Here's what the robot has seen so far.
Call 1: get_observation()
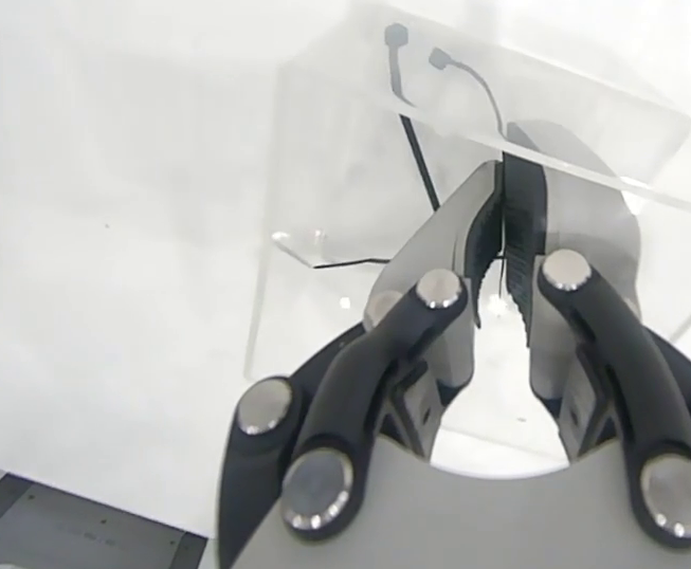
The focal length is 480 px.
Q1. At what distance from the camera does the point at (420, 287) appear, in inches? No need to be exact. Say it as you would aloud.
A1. three inches

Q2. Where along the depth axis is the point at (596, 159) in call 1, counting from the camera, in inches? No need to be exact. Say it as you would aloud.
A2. four inches

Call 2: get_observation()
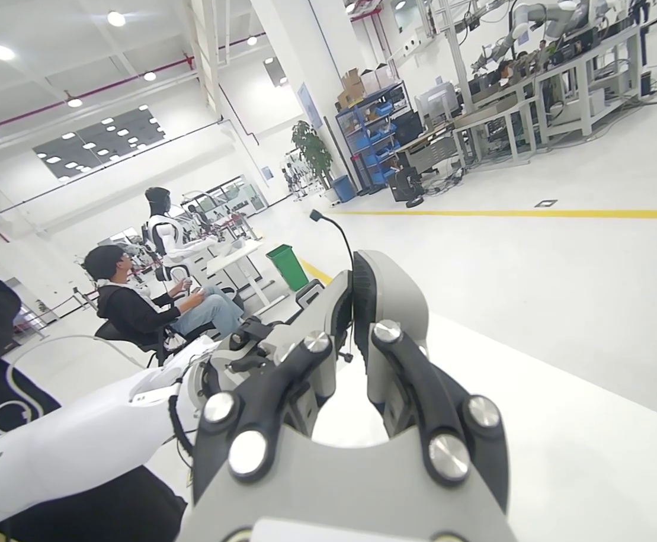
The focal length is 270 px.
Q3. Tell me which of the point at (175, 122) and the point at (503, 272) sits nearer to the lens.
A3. the point at (503, 272)

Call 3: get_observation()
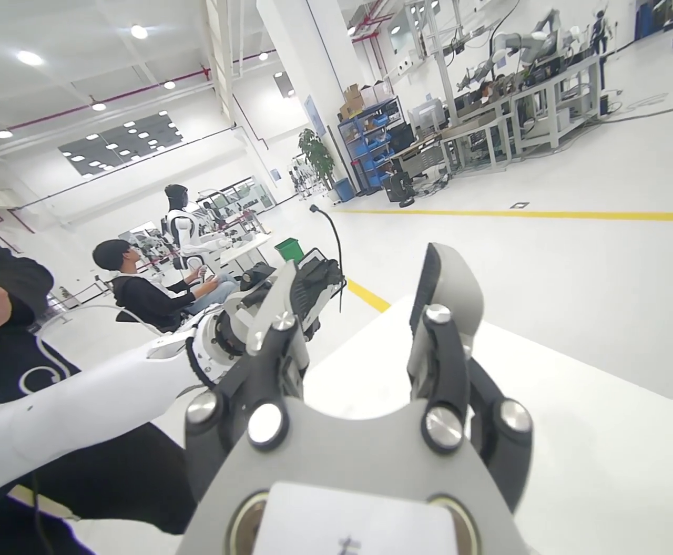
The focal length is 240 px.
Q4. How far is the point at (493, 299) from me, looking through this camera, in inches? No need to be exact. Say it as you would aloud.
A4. fifty-six inches

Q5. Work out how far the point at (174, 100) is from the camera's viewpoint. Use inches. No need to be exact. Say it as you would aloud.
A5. two hundred one inches

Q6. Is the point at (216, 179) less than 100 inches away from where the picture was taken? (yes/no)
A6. no

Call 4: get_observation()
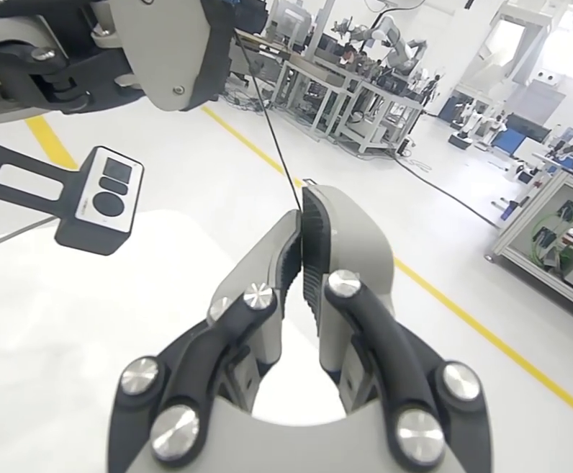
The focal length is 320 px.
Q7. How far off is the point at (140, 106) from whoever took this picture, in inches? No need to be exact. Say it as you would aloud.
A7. one hundred three inches

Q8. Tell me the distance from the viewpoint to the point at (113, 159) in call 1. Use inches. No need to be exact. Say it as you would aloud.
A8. six inches

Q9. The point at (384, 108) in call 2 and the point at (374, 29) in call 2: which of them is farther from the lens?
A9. the point at (374, 29) in call 2

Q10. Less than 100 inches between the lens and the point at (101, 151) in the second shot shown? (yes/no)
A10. no

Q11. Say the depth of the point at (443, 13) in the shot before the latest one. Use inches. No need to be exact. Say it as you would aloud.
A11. one hundred thirty-eight inches

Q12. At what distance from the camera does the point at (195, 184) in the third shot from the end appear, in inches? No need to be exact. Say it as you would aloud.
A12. two hundred thirty-four inches

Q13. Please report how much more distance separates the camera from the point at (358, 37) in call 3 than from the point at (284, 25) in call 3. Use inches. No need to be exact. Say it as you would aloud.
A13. eighty-six inches

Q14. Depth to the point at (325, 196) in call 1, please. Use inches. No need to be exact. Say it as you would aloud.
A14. six inches

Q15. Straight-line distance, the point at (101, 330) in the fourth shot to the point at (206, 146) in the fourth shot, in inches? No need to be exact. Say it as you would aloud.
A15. ninety-one inches

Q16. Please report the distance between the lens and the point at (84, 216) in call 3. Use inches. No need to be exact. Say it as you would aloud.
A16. one hundred eighty-six inches

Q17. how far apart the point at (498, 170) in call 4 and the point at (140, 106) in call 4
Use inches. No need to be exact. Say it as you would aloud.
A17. two hundred forty-three inches

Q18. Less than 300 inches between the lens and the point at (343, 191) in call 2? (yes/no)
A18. yes

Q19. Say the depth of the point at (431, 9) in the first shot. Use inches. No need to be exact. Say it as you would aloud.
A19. four inches

